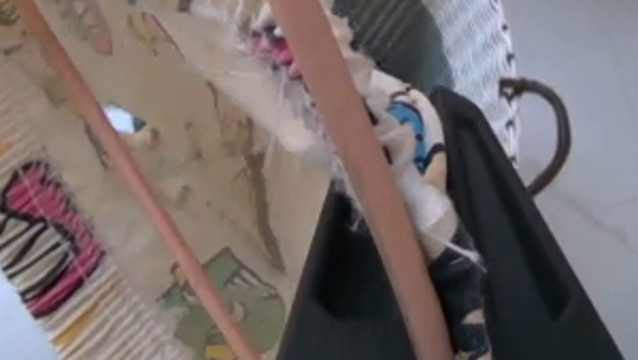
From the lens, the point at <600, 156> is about 1272 mm away.
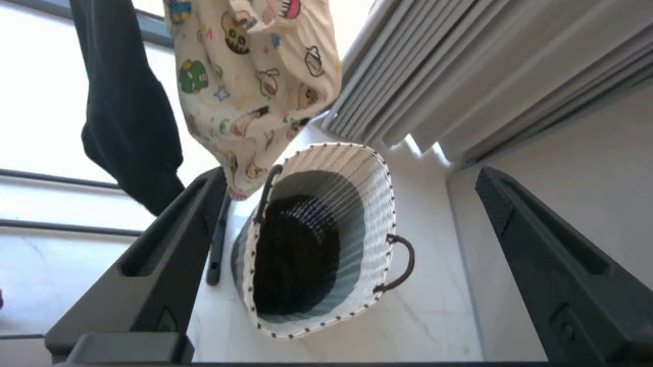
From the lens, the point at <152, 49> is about 1249 mm away.
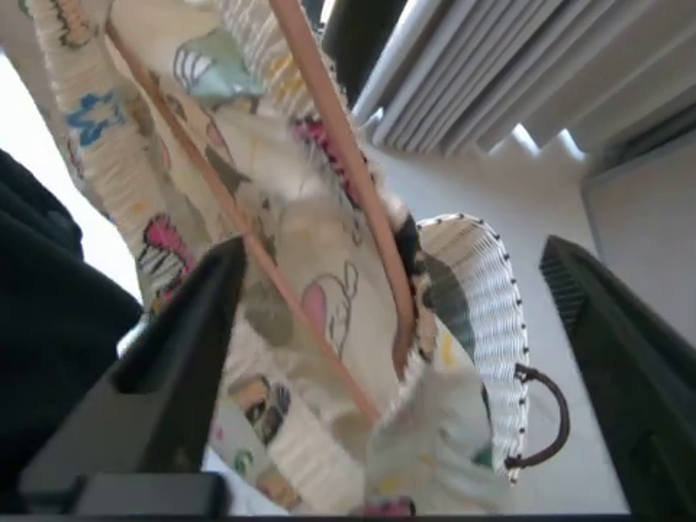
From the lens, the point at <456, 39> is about 900 mm away.
